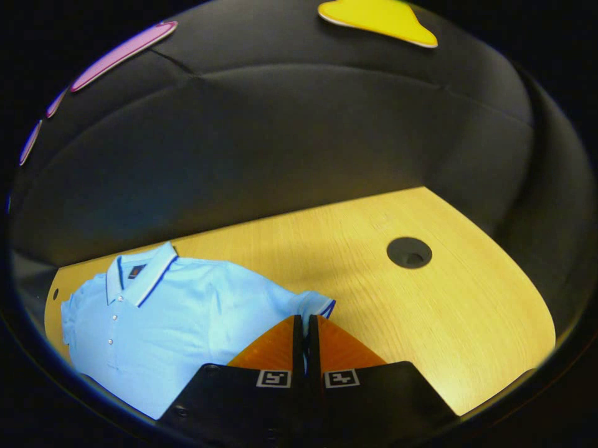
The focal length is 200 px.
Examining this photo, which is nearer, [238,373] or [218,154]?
[238,373]

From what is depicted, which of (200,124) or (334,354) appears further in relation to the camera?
(200,124)

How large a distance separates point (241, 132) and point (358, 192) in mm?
193

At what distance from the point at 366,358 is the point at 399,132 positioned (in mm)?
262

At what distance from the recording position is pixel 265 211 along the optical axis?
28.9 centimetres

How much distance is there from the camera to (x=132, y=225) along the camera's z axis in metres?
0.237

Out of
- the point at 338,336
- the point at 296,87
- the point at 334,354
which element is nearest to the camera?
the point at 334,354

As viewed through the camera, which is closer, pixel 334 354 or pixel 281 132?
pixel 334 354

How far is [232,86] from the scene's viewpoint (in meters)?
0.130

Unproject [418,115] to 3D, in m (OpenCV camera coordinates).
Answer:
(0.148, -0.156, 0.181)

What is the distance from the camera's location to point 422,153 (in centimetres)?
23.8

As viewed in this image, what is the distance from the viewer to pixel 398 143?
0.220m

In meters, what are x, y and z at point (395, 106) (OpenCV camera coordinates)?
(0.108, -0.153, 0.171)

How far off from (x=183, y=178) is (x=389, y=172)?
0.278 m

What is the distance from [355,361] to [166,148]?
0.827 feet

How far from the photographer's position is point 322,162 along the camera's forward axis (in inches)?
9.13

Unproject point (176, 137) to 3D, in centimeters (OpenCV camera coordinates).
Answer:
(-12.4, -10.1, 15.7)

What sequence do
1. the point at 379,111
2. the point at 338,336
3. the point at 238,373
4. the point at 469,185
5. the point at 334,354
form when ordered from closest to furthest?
the point at 238,373, the point at 334,354, the point at 338,336, the point at 379,111, the point at 469,185

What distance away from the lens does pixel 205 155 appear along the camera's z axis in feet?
0.609

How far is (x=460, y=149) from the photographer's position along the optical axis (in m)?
0.224

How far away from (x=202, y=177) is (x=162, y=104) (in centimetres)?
11.1

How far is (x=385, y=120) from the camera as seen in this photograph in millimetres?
188

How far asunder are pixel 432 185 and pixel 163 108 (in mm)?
407
